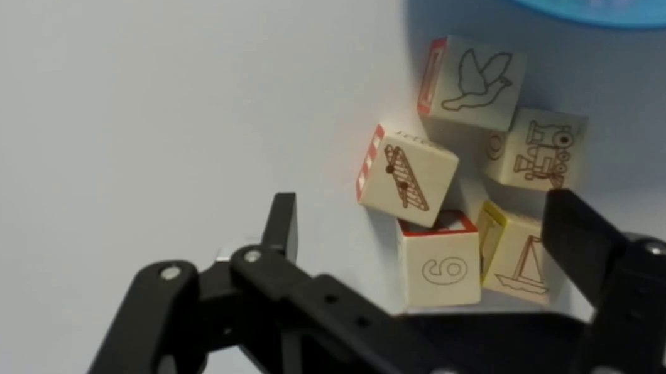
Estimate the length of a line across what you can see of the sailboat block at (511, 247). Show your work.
Physical size ≈ 3.4 cm
Edge pixels: (509, 212), (515, 296)
Size in pixels = √((515 - 509)² + (296 - 212)²) = 84 px
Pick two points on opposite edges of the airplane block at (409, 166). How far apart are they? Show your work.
Physical size ≈ 3.1 cm
Edge pixels: (391, 214), (420, 137)
Size in pixels = √((420 - 391)² + (214 - 137)²) = 82 px
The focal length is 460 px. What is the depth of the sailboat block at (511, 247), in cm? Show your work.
Depth = focal length · physical size / size in pixels = 460 · 3.4 / 84 = 18.6 cm
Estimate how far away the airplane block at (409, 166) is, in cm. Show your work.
Depth = focal length · physical size / size in pixels = 460 · 3.1 / 82 = 17.4 cm
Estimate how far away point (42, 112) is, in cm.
20.1
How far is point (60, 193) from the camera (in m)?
0.208
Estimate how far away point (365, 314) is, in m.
0.087
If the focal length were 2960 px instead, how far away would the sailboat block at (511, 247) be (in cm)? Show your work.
Depth = focal length · physical size / size in pixels = 2960 · 3.4 / 84 = 119.8 cm
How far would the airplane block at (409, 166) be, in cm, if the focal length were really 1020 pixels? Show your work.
Depth = focal length · physical size / size in pixels = 1020 · 3.1 / 82 = 38.6 cm
